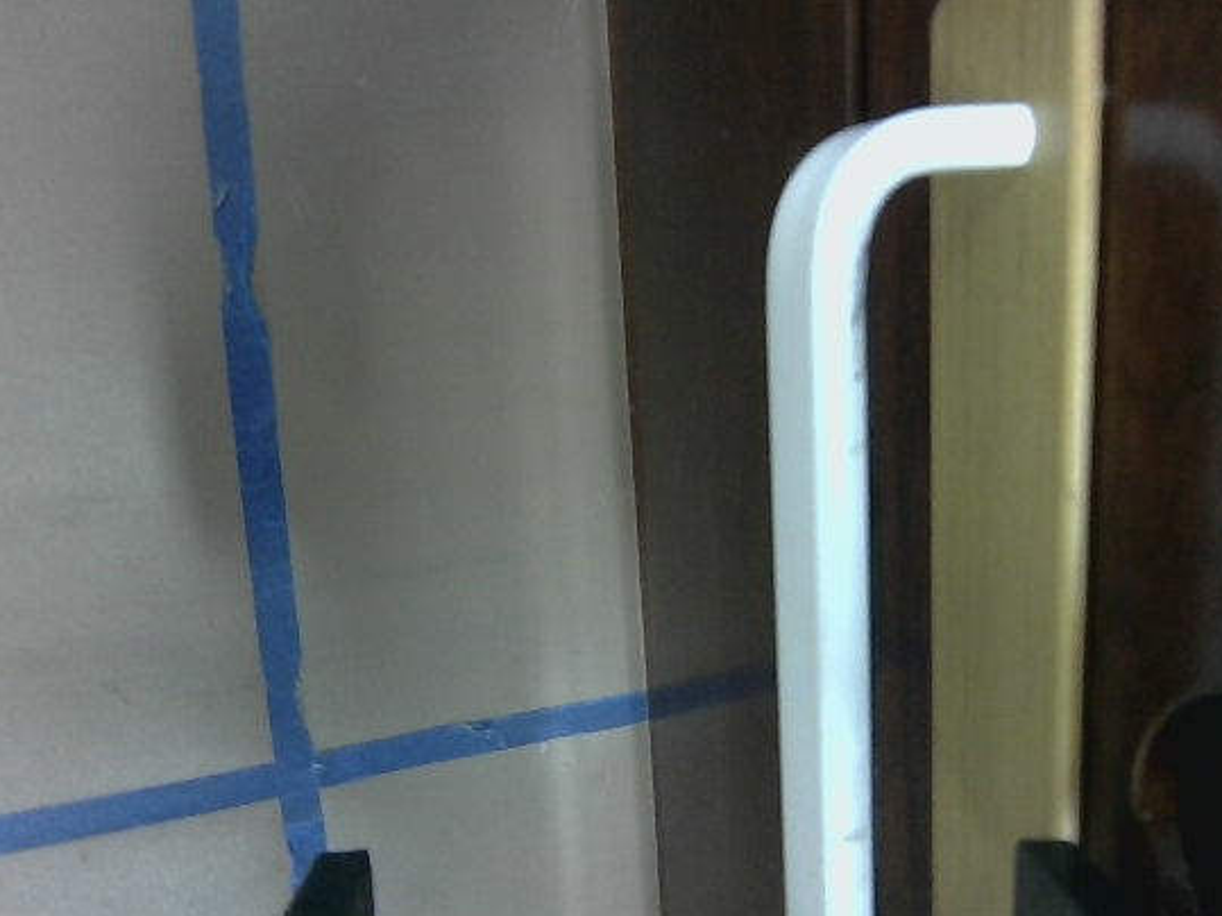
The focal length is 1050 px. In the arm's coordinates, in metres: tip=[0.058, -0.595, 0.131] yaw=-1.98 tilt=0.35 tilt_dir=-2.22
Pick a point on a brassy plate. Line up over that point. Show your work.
Brassy plate: pixel (1016, 511)
Going straight down, the gripper lands at: (481, 616)
Offset right in the image: about 0.038 m
Offset up in the image: about 0.057 m
Image right, in the arm's axes = (cos(yaw), sin(yaw)) = (cos(-1.98), sin(-1.98)) = (-0.398, -0.917)
Image up, in the arm's axes = (-sin(yaw), cos(yaw)) = (0.917, -0.398)
Move = offset right * image right + offset up * image up = 0.038 * (-0.398, -0.917) + 0.057 * (0.917, -0.398) = (0.037, -0.058) m
Target = tip + move = (0.058, -0.595) + (0.037, -0.058) = (0.095, -0.653) m
Length of the move = sqrt(0.037^2 + (-0.058)^2) = 0.069 m
Lined up already (within 0.02 m)? 0.069 >= 0.02, so no
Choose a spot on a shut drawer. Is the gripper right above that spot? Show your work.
Shut drawer: pixel (1209, 284)
Going straight down, the gripper lands at: (481, 616)
Offset right in the image: about 0.042 m
Offset up in the image: about 0.087 m
Image right, in the arm's axes = (cos(yaw), sin(yaw)) = (cos(-1.98), sin(-1.98)) = (-0.398, -0.917)
Image up, in the arm's axes = (-sin(yaw), cos(yaw)) = (0.917, -0.398)
Move = offset right * image right + offset up * image up = 0.042 * (-0.398, -0.917) + 0.087 * (0.917, -0.398) = (0.063, -0.073) m
Target = tip + move = (0.058, -0.595) + (0.063, -0.073) = (0.121, -0.668) m
Length of the move = sqrt(0.063^2 + (-0.073)^2) = 0.096 m
Lined up (within 0.02 m)? 0.096 >= 0.02, so no
